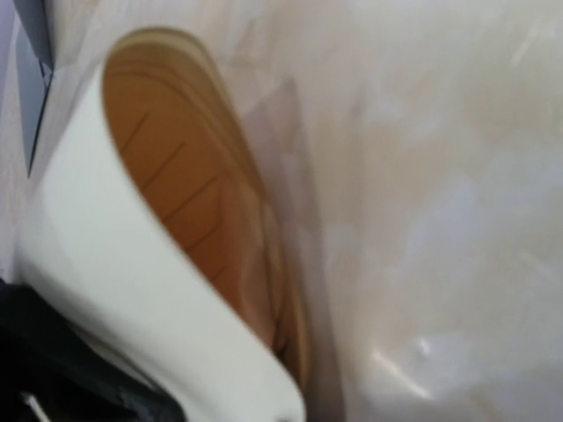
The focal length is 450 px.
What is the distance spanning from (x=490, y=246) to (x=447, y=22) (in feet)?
0.125

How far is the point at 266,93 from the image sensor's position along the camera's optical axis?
4.24 inches

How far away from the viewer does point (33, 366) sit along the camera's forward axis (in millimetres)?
127

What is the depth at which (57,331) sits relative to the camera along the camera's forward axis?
13.4cm

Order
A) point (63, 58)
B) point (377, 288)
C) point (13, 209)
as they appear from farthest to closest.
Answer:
point (13, 209) > point (63, 58) > point (377, 288)

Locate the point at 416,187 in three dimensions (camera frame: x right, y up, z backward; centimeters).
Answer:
(2.4, 0.4, -7.6)

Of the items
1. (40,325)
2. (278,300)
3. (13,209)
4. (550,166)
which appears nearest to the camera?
(550,166)

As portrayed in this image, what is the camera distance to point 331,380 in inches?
3.59

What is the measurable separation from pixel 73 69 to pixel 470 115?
24.8 centimetres

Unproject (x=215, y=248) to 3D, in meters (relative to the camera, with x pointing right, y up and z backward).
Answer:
(-0.016, -0.010, -0.118)

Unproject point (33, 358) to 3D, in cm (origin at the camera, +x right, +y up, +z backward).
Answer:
(-7.6, -4.6, -12.6)

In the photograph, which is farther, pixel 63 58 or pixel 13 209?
pixel 13 209

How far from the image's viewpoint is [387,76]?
3.16 inches

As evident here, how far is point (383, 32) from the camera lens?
0.264 feet

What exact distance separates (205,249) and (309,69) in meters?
0.053

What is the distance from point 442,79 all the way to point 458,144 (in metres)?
0.012

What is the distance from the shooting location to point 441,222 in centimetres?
7.3

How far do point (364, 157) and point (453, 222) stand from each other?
0.022 meters

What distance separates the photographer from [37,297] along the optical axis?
140mm

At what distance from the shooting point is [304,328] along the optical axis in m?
0.097

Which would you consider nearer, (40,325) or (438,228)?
(438,228)

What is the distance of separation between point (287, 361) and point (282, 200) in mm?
37
